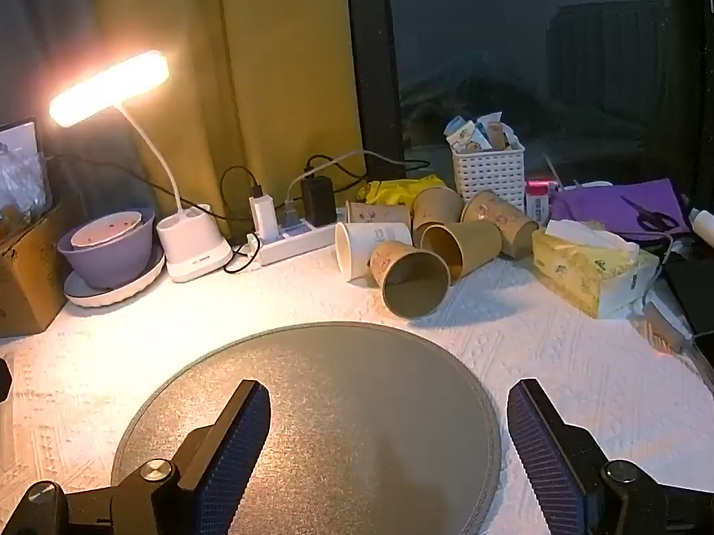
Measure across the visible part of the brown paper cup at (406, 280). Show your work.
Real size ≈ 7.0 cm
Edges: (395, 314), (417, 249)
Apparent size = √((417 - 395)² + (314 - 249)²) = 69 px
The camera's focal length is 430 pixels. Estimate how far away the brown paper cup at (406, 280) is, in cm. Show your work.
Distance = focal length · real size / apparent size = 430 · 7.0 / 69 = 43.6 cm
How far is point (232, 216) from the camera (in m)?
0.64
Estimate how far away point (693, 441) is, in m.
0.24
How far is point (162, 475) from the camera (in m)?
0.07
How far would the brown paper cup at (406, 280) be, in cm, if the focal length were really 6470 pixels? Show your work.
Distance = focal length · real size / apparent size = 6470 · 7.0 / 69 = 656.4 cm
